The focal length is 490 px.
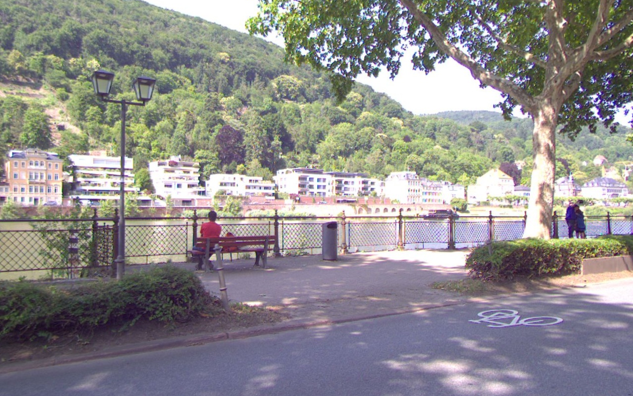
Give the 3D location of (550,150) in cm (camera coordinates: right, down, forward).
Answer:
(656, -130, 1458)

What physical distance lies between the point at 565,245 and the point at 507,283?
2.50m

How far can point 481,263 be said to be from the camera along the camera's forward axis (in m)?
9.88

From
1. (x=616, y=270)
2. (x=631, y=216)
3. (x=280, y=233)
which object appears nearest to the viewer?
(x=616, y=270)

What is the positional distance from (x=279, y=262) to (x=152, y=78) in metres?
5.11

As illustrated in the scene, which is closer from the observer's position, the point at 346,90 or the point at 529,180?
the point at 529,180

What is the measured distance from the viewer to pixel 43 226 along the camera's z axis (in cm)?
972

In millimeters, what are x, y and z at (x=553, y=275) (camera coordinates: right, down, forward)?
(4860, 1529, 10715)

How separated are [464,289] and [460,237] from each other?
923 centimetres

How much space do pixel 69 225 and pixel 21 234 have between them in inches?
51.1

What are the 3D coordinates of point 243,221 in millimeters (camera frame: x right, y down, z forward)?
(-2024, 618, 13256)

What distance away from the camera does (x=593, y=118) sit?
27.7 metres

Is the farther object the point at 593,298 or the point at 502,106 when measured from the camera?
the point at 502,106

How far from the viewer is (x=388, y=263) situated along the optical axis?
1199 centimetres

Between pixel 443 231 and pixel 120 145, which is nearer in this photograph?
pixel 120 145

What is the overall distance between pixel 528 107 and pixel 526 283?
21.4ft

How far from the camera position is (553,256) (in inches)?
429

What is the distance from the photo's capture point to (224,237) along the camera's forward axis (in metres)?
10.8

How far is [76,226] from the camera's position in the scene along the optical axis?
8.91m

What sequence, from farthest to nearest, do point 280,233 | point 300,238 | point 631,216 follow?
point 631,216, point 300,238, point 280,233

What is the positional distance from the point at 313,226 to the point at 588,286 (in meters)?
7.21

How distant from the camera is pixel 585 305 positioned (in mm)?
7854

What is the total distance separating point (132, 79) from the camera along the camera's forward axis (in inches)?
361
